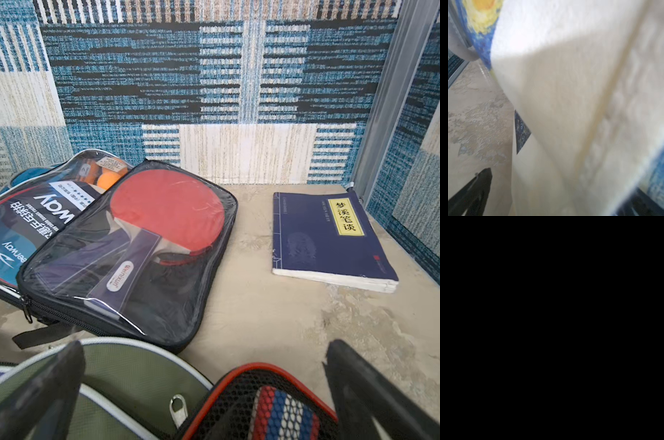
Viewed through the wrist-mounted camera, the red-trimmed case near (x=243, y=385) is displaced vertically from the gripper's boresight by 5.1 cm down.
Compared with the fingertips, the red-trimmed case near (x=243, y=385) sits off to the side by 2.0 cm right.
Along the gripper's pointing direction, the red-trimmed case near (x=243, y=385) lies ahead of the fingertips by 2.2 cm.
